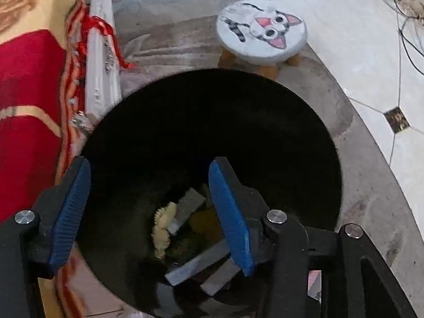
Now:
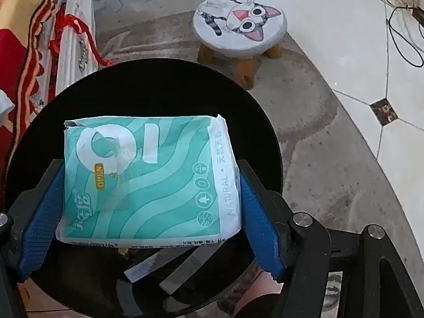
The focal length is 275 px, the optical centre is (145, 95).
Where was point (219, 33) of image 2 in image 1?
[242, 40]
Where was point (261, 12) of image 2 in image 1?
[283, 20]
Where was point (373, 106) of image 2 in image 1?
[386, 114]
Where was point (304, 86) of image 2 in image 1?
[321, 93]
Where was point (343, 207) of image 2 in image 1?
[358, 211]
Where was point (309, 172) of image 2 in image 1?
hidden
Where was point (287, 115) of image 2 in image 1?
hidden
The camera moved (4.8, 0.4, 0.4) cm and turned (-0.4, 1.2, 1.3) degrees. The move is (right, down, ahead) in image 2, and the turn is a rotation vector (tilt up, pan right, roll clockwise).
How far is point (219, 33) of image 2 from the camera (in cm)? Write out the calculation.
Same point in image 1: (242, 40)
Lens distortion: too large to triangulate
Depth by eye ~ 69.4 cm
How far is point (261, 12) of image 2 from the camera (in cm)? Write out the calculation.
Same point in image 1: (283, 20)
Lens distortion: too large to triangulate
Depth by eye ~ 69.4 cm
